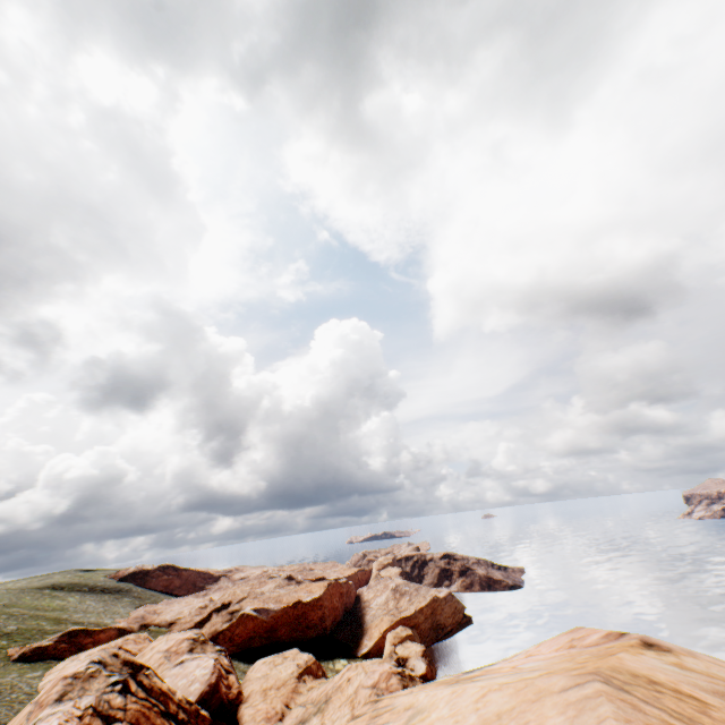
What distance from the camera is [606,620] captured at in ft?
226

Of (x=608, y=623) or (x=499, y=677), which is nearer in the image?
(x=499, y=677)

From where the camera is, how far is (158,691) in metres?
31.8

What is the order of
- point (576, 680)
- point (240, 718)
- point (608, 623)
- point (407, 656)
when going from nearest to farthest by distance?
point (576, 680)
point (240, 718)
point (407, 656)
point (608, 623)

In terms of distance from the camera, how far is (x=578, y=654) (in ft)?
18.2

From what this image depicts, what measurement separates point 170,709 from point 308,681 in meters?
18.9

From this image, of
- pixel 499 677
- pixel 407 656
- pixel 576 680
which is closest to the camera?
pixel 576 680

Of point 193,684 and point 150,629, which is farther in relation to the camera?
point 150,629

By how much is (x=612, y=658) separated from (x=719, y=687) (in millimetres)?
1122

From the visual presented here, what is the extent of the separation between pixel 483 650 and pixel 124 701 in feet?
189

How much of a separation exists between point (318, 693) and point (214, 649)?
14092 millimetres

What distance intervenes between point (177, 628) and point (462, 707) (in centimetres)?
7808

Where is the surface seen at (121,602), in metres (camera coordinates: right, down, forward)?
(-49.18, 48.95, 74.06)

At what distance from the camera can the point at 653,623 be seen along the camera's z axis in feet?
213

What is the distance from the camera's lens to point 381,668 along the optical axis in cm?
3928

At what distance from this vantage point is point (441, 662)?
60.7 metres

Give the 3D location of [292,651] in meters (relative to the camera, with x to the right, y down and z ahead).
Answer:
(-10.13, 42.09, 52.72)

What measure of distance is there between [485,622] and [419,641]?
19.3 m

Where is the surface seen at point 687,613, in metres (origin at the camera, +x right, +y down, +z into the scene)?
(60.32, 46.64, 67.38)

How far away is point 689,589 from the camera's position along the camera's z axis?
79625 millimetres

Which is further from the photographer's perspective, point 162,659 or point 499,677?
point 162,659

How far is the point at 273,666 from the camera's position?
47.1 metres

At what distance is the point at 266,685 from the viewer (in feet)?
136
